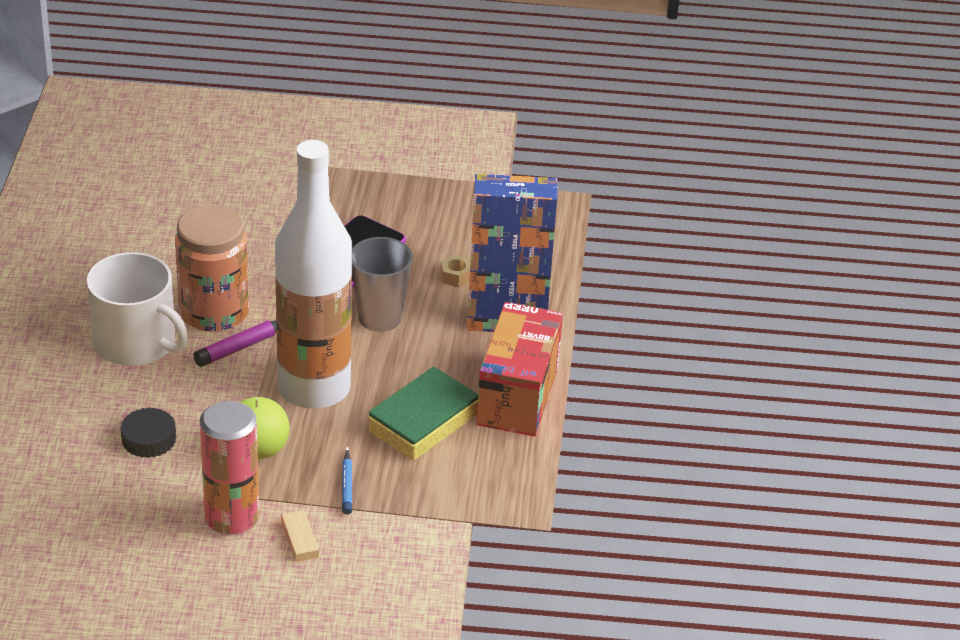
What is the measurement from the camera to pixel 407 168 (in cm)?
259.4

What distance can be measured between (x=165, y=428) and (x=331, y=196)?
0.44m

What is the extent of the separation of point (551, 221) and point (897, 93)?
6.138 ft

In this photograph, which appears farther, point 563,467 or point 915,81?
point 915,81

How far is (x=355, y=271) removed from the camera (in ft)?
7.60

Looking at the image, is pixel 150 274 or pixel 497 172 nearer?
pixel 150 274

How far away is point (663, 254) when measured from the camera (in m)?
3.60

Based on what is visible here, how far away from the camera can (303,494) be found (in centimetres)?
217.1

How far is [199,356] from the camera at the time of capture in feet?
7.53

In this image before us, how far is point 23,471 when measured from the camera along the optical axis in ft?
7.15

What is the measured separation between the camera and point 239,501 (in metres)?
2.10

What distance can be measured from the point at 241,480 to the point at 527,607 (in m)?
0.99

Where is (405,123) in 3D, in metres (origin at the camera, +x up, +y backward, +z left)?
(0.238, -2.664, 0.090)

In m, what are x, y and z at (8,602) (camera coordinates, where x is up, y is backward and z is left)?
(-0.263, -2.048, 0.439)

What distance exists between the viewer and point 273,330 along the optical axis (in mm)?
2339

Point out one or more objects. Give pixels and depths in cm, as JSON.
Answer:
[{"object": "block", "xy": [299, 536], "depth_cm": 211.3}, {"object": "cap", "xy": [148, 432], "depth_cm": 220.5}]

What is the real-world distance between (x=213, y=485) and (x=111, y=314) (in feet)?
0.90

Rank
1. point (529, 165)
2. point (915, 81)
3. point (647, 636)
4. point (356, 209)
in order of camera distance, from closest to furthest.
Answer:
point (356, 209), point (647, 636), point (529, 165), point (915, 81)
